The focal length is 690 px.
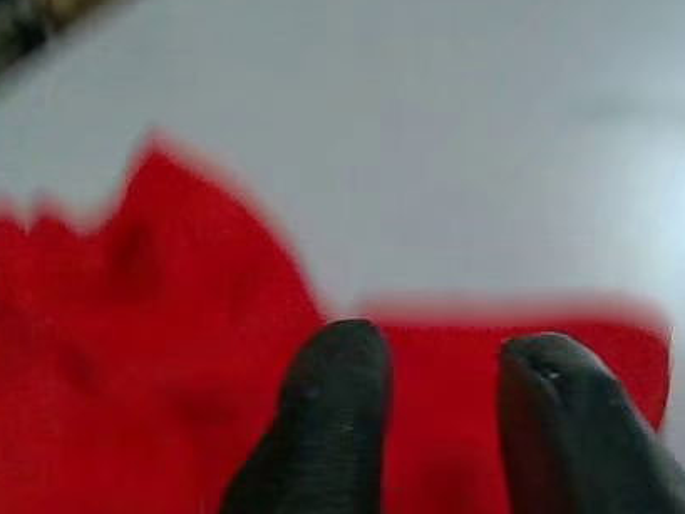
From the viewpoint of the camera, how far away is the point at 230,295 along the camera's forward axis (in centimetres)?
24.4

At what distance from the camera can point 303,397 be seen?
7.3 centimetres

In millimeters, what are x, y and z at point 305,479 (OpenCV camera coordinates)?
(-3, 20, 61)

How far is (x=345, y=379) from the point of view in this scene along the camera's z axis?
0.07 m

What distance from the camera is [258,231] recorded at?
27.0cm

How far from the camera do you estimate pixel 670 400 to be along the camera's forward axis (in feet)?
0.54

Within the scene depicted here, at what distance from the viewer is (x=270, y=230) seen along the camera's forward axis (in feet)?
0.90

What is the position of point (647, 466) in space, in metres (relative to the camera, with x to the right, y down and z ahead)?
(0.029, 0.020, 0.061)

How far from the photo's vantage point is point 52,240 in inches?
12.05

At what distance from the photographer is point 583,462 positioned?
2.44 inches

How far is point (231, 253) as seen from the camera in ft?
0.86
